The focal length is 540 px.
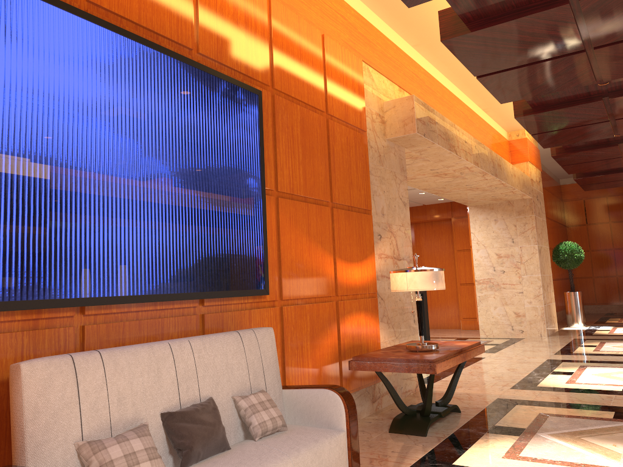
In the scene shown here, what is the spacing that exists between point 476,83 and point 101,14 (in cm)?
666

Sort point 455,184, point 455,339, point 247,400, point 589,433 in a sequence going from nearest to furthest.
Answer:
point 247,400, point 589,433, point 455,184, point 455,339

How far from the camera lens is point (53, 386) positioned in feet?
6.93

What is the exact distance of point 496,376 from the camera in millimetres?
6527

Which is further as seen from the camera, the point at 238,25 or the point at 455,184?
the point at 455,184

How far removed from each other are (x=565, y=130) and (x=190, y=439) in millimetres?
7323

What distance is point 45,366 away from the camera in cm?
212

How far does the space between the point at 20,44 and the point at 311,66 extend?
2.63 meters

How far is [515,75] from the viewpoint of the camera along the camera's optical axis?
5.68 meters

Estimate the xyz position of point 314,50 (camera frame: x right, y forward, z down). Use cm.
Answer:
(3, 471, -141)

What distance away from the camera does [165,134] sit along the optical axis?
3.05m

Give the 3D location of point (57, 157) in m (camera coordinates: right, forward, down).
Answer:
(-1.17, 2.48, -0.25)

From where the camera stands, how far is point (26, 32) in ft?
7.94

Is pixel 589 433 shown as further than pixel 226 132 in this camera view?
Yes

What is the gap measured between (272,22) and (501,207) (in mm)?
8270

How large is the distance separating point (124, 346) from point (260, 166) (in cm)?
166

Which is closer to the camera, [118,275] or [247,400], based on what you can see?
[118,275]

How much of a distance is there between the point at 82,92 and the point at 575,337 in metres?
10.2

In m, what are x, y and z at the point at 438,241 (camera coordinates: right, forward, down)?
(3.19, 13.56, 0.73)

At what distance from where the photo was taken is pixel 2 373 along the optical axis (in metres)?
2.21

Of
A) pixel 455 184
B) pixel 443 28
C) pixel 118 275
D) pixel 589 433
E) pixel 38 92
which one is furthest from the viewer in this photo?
pixel 455 184

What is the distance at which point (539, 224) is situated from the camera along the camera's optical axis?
36.8ft

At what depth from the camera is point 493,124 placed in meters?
10.3
